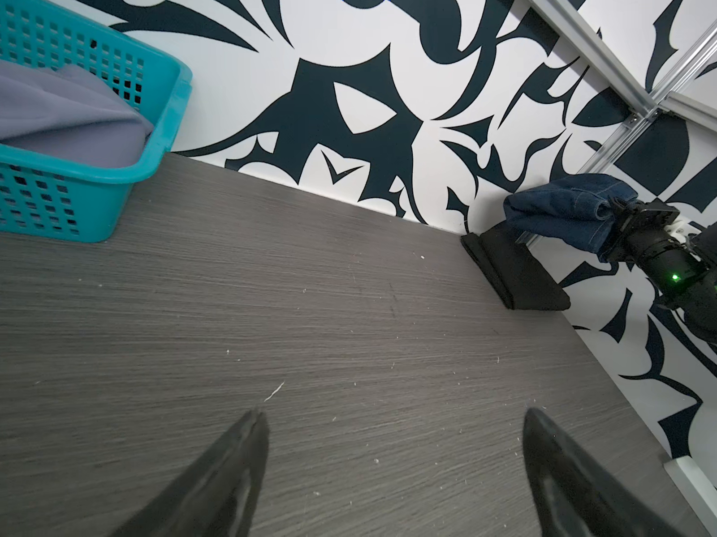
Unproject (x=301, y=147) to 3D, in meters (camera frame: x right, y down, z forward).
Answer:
(-0.094, -0.197, 0.524)

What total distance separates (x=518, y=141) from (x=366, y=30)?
0.391m

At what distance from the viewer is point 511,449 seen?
14.20 inches

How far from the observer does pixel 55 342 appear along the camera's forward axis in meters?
0.255

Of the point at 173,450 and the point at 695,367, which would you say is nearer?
the point at 173,450

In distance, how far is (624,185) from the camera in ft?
1.689

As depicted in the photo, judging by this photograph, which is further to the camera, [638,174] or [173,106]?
[638,174]

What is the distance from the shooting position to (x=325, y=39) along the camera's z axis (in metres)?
0.427

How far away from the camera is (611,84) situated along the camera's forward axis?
20.69 inches

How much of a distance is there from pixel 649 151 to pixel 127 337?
37.75 inches

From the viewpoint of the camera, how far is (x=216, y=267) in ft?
1.176

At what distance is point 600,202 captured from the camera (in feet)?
1.529

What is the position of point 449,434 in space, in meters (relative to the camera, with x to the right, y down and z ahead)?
(0.105, 0.176, 0.339)

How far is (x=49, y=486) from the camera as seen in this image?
0.208 metres

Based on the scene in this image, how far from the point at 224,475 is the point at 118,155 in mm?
339

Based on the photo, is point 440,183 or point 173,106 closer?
point 173,106

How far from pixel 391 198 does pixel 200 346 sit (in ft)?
1.495

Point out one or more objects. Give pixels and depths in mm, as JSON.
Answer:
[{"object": "black skirt", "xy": [527, 279], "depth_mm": 604}]
